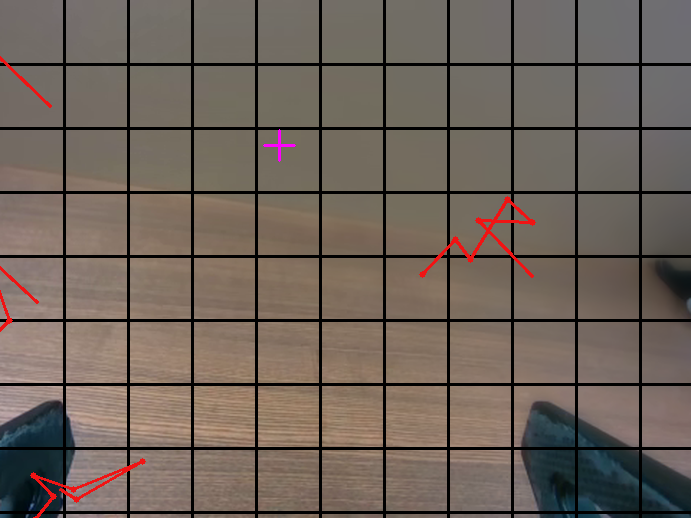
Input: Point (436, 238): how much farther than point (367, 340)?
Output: 9.4 in
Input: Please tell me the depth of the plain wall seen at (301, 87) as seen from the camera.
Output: 21.3 in
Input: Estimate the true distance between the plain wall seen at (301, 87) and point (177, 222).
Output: 8.4 in
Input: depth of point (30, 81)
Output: 19.3 in
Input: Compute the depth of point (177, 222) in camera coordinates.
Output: 20.3 in
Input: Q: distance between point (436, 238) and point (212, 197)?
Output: 12.1 in
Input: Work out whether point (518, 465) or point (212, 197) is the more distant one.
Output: point (212, 197)
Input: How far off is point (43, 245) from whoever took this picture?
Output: 16.4 in
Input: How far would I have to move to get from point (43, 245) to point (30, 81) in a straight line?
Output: 8.3 in
